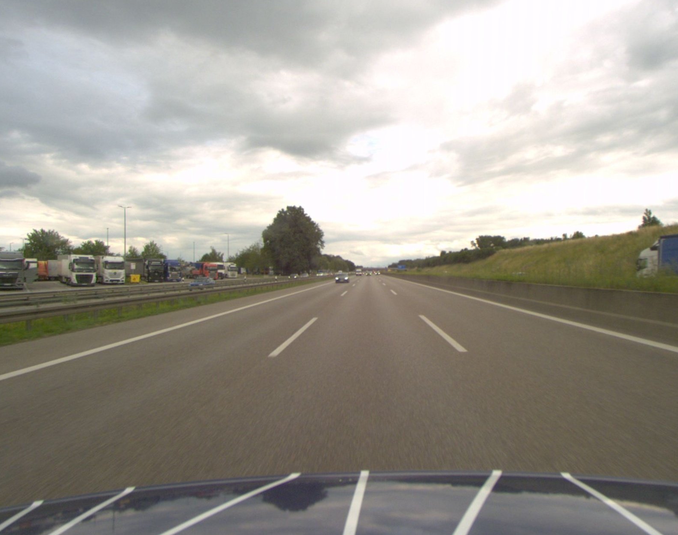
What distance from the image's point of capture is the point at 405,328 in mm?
10844

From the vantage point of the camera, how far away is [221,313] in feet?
55.4

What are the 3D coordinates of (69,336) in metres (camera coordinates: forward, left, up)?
(11.77, 7.66, -2.00)

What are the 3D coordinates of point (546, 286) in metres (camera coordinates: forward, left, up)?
(13.88, -7.70, -0.70)

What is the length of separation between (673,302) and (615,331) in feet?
5.75

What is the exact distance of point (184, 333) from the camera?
11.5 m

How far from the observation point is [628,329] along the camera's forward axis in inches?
337

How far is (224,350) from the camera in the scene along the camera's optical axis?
28.6 ft

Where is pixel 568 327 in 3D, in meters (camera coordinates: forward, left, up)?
(10.09, -6.21, -1.61)

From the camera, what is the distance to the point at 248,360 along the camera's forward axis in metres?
7.69

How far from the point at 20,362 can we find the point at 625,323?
43.2ft

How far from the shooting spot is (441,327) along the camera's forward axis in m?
10.9

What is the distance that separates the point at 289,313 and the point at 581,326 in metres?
10.4

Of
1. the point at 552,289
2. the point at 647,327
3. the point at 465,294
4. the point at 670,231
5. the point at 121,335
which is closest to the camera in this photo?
the point at 647,327

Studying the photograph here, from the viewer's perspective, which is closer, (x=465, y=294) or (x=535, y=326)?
(x=535, y=326)

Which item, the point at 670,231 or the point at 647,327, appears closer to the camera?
the point at 647,327

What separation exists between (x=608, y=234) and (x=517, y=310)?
72.6m

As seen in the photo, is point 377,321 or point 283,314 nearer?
point 377,321

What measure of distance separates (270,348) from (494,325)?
633cm

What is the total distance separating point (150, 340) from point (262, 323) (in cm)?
354

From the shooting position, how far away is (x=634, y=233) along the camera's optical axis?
62703mm

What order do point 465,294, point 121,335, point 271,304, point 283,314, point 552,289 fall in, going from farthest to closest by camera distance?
point 465,294
point 271,304
point 283,314
point 552,289
point 121,335

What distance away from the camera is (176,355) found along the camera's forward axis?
8.50 metres
